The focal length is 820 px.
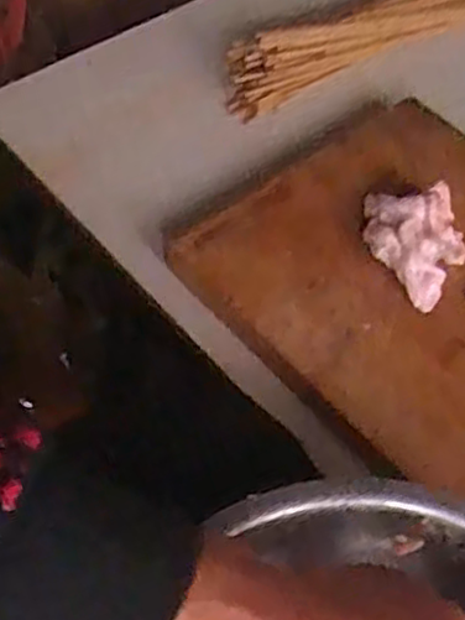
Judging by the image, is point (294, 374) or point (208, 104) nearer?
point (294, 374)

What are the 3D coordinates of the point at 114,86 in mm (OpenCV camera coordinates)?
(-79, -149, 564)

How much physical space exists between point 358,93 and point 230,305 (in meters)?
0.199

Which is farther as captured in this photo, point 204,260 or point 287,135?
point 287,135

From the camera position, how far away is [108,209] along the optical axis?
51.2 cm

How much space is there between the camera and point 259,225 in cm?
47.4

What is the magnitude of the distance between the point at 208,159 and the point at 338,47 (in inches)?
4.84

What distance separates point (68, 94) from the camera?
55.6 cm

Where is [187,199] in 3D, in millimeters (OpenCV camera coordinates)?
(-28, -66, 507)

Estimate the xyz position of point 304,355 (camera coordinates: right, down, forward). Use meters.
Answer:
(0.037, 0.024, 0.424)

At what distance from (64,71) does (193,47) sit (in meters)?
0.089

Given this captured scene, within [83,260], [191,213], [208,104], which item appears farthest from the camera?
[83,260]

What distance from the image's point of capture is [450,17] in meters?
0.601

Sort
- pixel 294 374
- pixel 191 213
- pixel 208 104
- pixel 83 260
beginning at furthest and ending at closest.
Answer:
pixel 83 260, pixel 208 104, pixel 191 213, pixel 294 374

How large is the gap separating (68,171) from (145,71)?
0.098 metres

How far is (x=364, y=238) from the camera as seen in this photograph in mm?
468

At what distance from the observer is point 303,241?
1.532ft

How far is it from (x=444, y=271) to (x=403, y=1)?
0.784 feet

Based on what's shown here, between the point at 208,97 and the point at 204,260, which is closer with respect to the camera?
the point at 204,260

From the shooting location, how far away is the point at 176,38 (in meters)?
0.589

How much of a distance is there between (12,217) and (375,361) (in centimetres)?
47.5

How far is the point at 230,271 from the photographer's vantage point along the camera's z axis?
1.491 ft

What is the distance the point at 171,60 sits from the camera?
0.579 m
